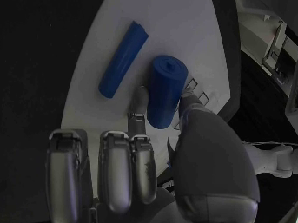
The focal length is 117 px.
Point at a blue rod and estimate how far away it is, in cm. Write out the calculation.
Location: (123, 59)
Edges: (101, 95), (141, 26)
Size in the image = √((141 − 101)² + (95 − 26)²) = 80 px
Physical size ≈ 5.3 cm
Depth = focal length × physical size ÷ size in the image = 117 × 5.3 ÷ 80 = 7.8 cm
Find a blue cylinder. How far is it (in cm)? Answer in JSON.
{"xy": [164, 91], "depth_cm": 10.2}
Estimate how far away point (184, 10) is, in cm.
8.9
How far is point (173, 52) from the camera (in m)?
0.12
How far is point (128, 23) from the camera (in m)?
0.07
